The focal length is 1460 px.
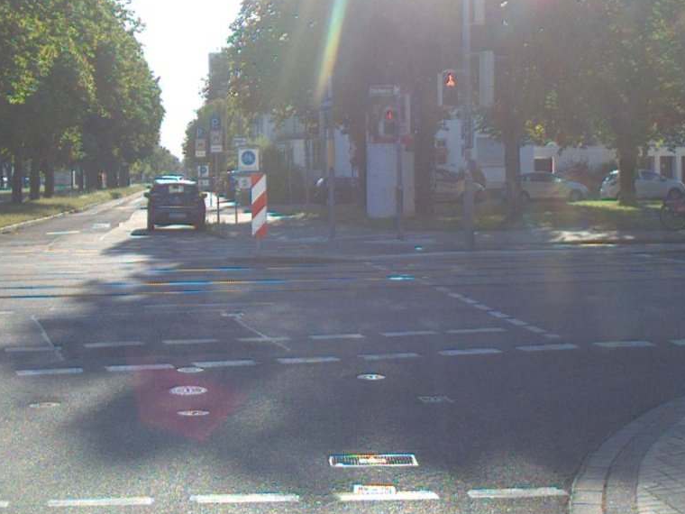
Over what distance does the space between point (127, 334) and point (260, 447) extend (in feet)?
17.8

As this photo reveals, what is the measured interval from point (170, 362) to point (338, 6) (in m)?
32.2

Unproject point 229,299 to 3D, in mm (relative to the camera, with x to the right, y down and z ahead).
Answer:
(-1294, 466, 16655)

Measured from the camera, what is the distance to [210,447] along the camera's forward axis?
8.42 meters

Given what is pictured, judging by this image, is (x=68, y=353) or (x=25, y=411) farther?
(x=68, y=353)

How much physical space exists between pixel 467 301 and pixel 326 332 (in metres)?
3.20

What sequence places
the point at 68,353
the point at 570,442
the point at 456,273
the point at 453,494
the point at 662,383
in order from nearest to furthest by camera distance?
the point at 453,494, the point at 570,442, the point at 662,383, the point at 68,353, the point at 456,273

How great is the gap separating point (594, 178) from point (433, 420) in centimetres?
7033

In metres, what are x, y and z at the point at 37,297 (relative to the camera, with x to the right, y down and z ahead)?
(-3.68, 0.47, 17.44)

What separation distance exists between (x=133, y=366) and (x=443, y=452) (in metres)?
3.91

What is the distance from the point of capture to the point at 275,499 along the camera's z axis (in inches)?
276

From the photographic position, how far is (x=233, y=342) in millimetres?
13003

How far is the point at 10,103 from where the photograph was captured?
54259 millimetres

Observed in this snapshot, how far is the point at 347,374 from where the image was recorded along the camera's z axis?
11131mm

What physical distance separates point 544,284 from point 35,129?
57780 millimetres

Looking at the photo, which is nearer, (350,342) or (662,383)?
(662,383)

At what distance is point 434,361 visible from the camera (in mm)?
11791

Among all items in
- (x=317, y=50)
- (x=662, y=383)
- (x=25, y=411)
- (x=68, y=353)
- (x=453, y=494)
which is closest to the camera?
(x=453, y=494)

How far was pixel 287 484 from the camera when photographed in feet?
24.6

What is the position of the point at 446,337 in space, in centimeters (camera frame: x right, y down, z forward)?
(93, 69, 1320)

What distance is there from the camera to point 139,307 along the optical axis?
15932 millimetres

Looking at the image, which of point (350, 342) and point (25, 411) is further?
point (350, 342)

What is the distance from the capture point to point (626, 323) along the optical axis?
14123 mm
